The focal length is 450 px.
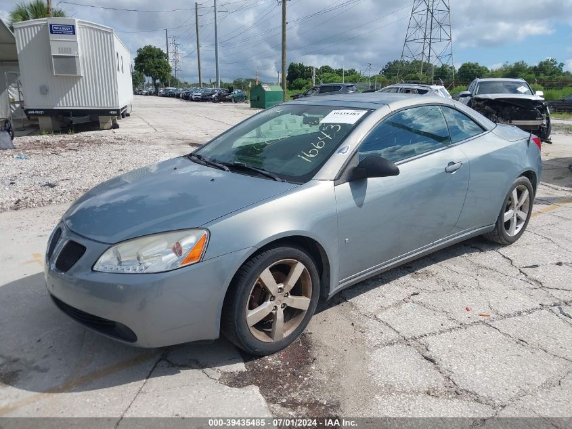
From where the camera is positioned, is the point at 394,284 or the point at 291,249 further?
the point at 394,284

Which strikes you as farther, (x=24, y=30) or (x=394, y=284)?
(x=24, y=30)

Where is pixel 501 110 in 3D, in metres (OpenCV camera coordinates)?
(5.89, -2.84, 12.14)

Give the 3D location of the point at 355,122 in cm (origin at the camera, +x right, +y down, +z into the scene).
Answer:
(52, -69, 335)

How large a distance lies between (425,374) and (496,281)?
165 centimetres

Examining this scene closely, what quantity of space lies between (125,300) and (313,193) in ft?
4.25

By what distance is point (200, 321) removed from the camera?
2490 millimetres

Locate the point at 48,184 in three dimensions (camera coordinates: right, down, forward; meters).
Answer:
(-3.71, -0.48, 6.96)

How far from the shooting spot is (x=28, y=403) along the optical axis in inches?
93.4

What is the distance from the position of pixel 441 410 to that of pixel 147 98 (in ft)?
194

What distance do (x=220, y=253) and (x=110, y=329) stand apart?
0.77 m

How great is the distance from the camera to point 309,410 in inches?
93.0

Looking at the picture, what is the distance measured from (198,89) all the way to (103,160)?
43.8 m

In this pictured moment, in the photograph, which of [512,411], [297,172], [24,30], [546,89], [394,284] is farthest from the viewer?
[546,89]

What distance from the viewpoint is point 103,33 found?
14.5 meters

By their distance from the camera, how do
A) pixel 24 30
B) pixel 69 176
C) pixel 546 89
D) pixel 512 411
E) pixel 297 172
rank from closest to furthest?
pixel 512 411, pixel 297 172, pixel 69 176, pixel 24 30, pixel 546 89

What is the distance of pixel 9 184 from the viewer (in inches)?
272

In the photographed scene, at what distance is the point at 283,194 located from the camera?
2.80 m

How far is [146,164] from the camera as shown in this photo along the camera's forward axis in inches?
336

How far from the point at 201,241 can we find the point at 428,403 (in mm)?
1521

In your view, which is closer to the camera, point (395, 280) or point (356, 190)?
point (356, 190)

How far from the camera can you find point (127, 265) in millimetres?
2404

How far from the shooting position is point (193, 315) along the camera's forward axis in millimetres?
2461
